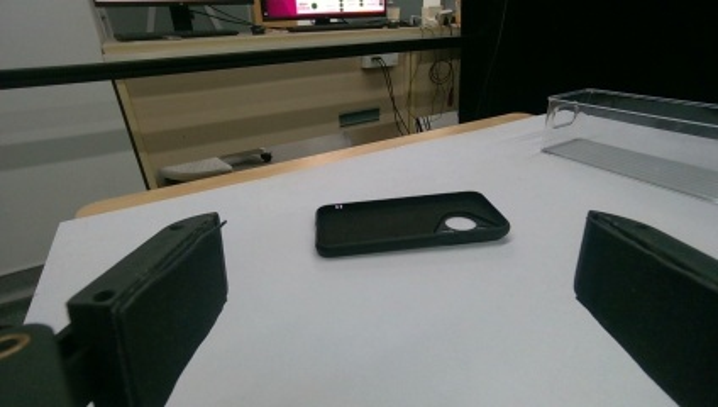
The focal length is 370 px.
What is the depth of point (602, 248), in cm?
8.2
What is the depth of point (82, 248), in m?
0.32
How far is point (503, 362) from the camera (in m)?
0.20
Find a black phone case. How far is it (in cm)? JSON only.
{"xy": [370, 226], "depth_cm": 33.8}
